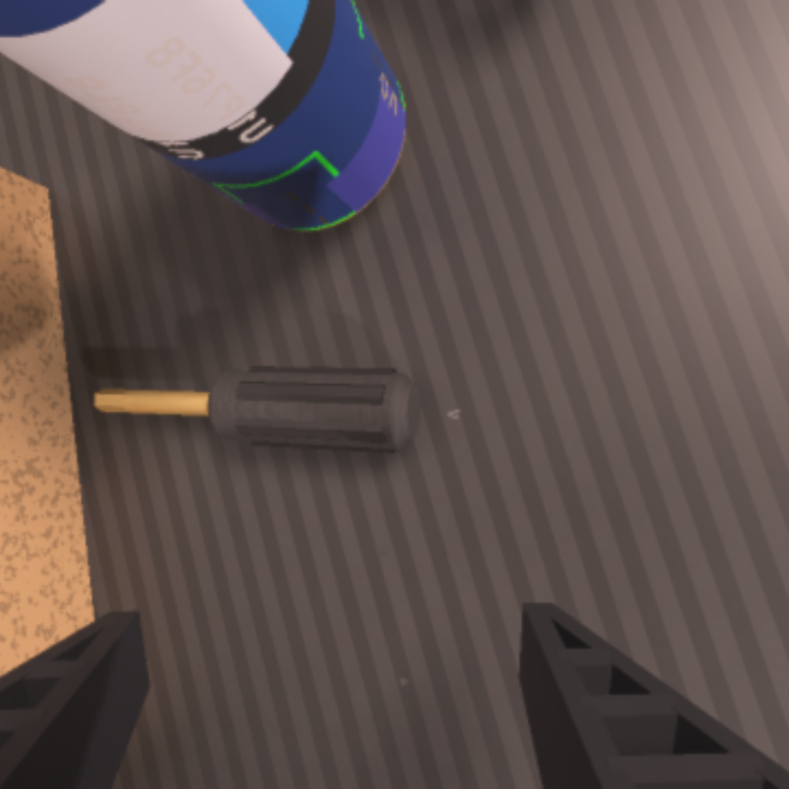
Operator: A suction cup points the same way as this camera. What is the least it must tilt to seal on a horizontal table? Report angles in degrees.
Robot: 17°
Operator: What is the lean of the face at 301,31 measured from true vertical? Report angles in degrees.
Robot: 0°
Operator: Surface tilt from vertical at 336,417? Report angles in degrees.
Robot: 84°
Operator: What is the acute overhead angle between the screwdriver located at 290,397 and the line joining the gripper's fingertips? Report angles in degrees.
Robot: 4°
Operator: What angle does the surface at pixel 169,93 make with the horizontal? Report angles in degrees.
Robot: 90°
